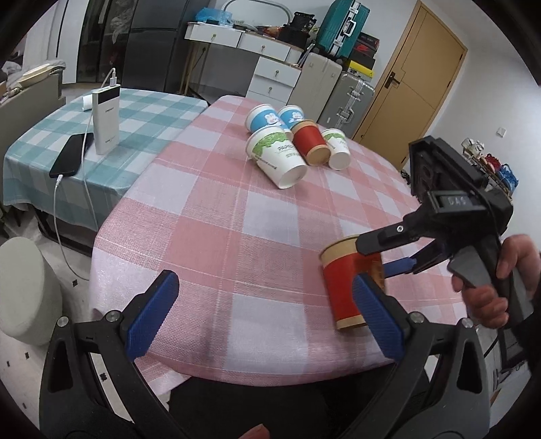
Is the red paper cup near (345, 290) more distant from the camera than 30cm?
A) No
B) Yes
=> A
Which object, the pink checked table near (237, 215) or point (160, 148), has more distance to the camera?
A) point (160, 148)
B) the pink checked table near (237, 215)
=> A
How far from the red paper cup near (345, 290) is point (330, 207)?
A) 25.5cm
B) 36.0cm
C) 18.0cm
=> C
